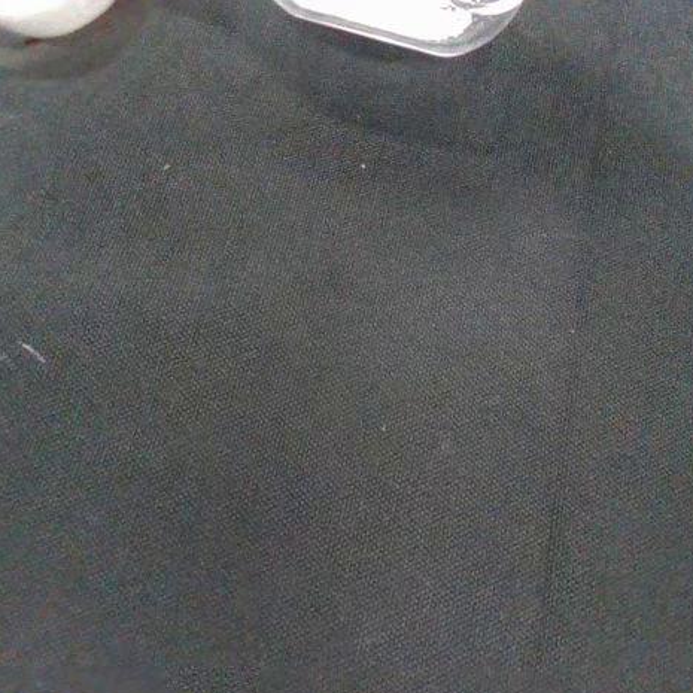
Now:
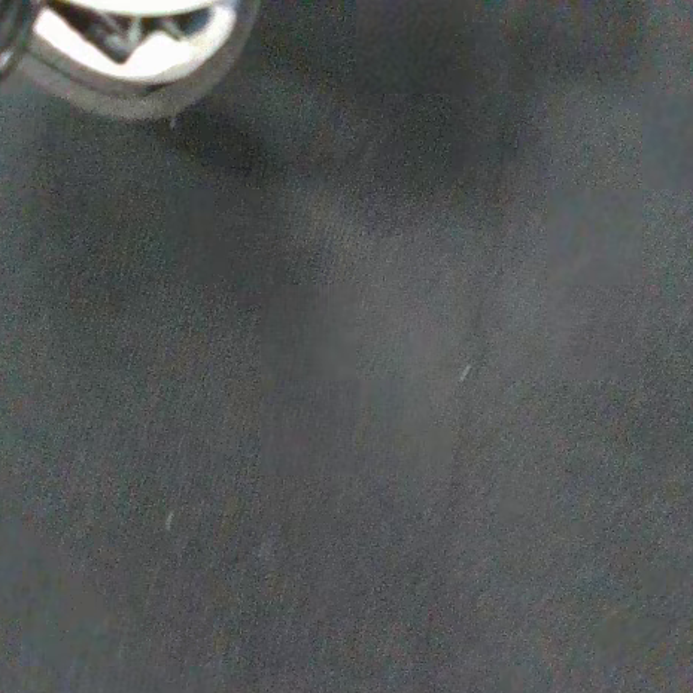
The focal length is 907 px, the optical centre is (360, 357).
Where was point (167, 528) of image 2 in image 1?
[380, 433]
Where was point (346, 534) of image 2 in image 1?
[497, 437]
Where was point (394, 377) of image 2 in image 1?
[525, 331]
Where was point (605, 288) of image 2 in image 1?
[679, 261]
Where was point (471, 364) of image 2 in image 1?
[580, 320]
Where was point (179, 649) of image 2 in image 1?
[394, 508]
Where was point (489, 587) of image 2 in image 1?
[596, 472]
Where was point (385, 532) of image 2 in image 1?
[523, 436]
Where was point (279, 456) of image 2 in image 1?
[449, 386]
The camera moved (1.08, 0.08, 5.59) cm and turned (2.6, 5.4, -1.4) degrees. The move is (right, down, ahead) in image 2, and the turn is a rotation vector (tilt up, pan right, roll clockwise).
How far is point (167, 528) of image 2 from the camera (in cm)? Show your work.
Same point in image 1: (380, 433)
Lens distortion: small
Corrected for the turn = (380, 433) rotated by (-2.6, -5.4, 1.4) degrees = (292, 474)
Parallax in x = 292 - 167 = 125 px
Pixels from centre = 292 - 360 = -68 px
Depth = (focal length · move right - pixels from centre · move ahead) / parallax = (907 · 1.08 - (-68) · 5.59) / 125 = (979.56 - (-380.12)) / 125 = 1359.68 / 125 = 10.9 cm
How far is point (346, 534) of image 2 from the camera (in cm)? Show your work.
Same point in image 1: (497, 437)
Lens distortion: small
Corrected for the turn = (497, 437) rotated by (-2.6, -5.4, 1.4) degrees = (409, 480)
Parallax in x = 409 - 346 = 63 px
Pixels from centre = 409 - 360 = 49 px
Depth = (focal length · move right - pixels from centre · move ahead) / parallax = (907 · 1.08 - 49 · 5.59) / 63 = (979.56 - 273.91) / 63 = 705.65 / 63 = 11.2 cm
